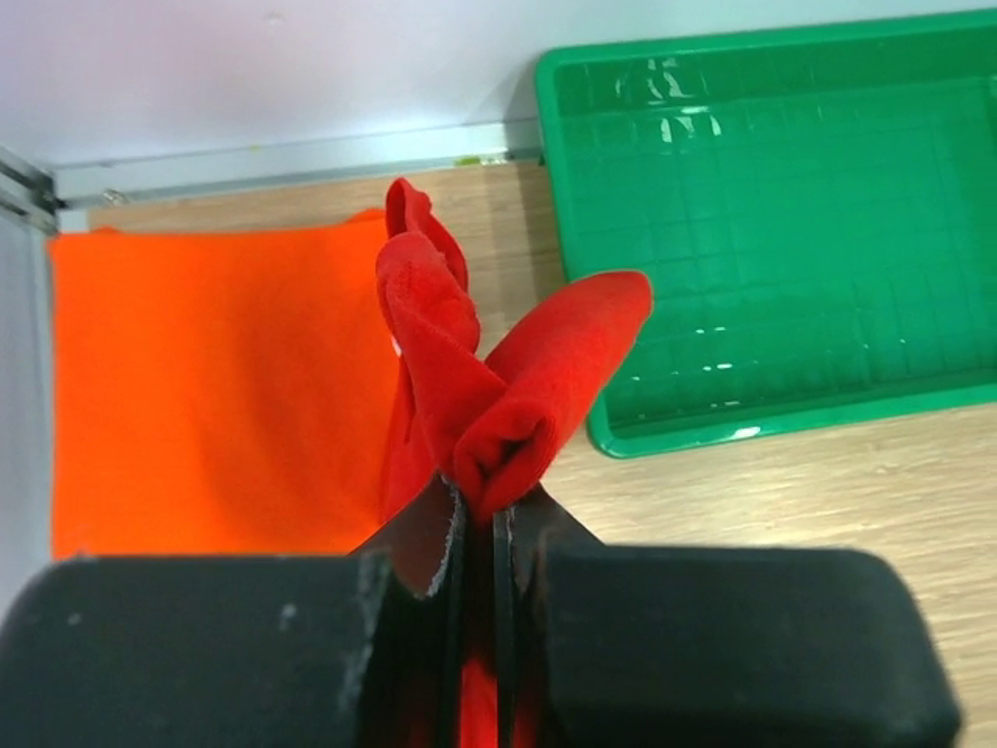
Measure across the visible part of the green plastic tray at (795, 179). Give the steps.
Real span ≈ 23.8 cm
Edges: (765, 32), (800, 428)
Span in the image = √((800 − 765)² + (428 − 32)²) = 398 px
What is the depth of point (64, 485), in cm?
35.5
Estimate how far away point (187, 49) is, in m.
0.32
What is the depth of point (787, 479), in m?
0.41
